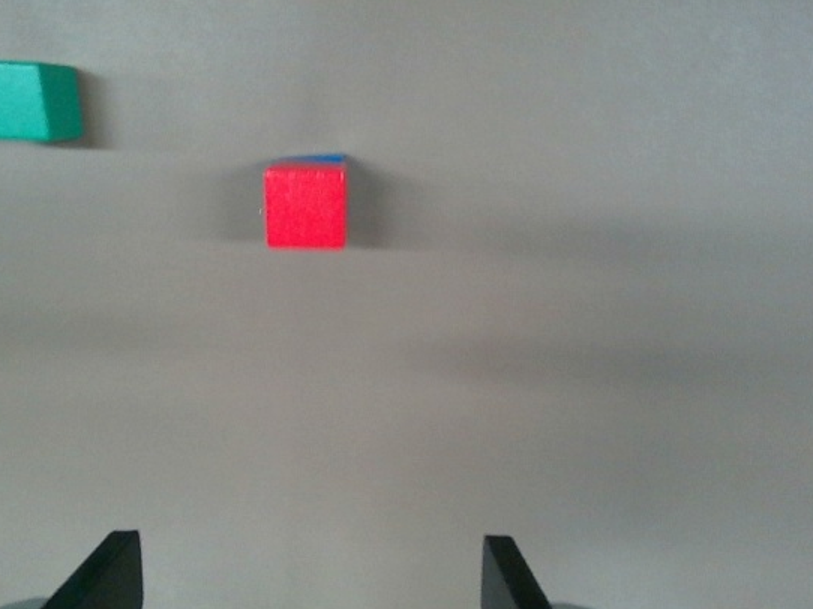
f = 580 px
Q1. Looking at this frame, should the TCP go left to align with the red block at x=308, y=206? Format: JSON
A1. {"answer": true}

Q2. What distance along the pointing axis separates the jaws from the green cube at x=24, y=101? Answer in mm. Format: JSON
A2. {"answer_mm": 245}

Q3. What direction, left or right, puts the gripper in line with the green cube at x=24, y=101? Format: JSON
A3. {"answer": "left"}

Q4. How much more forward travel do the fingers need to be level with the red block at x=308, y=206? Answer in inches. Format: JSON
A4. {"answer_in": 8.6}

